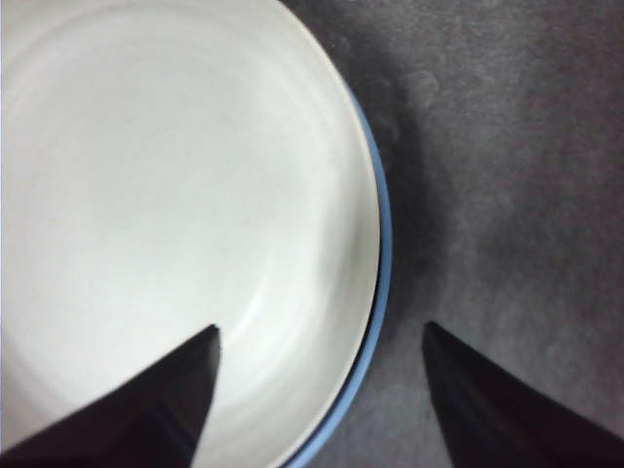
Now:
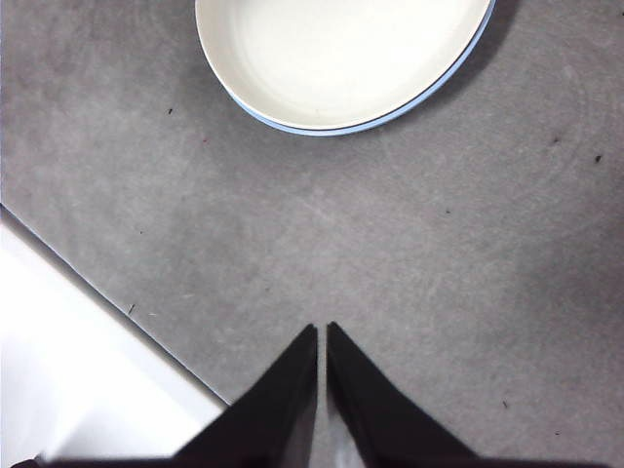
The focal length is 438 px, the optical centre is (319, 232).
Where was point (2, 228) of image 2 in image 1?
out of view
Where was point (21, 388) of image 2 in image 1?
out of view
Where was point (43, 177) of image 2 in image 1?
out of view
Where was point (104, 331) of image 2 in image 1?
out of view
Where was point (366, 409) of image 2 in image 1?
on the gripper
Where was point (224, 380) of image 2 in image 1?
out of view
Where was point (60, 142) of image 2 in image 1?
out of view
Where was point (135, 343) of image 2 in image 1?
out of view
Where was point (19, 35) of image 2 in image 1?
out of view
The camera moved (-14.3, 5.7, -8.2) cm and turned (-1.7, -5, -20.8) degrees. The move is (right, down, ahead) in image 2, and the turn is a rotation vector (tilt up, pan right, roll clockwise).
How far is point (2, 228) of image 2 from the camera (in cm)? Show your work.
In image 1: out of view, so can't triangulate
Estimated depth: about 39.6 cm
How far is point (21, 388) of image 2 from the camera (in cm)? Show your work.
In image 1: out of view, so can't triangulate
Estimated depth: about 36.1 cm
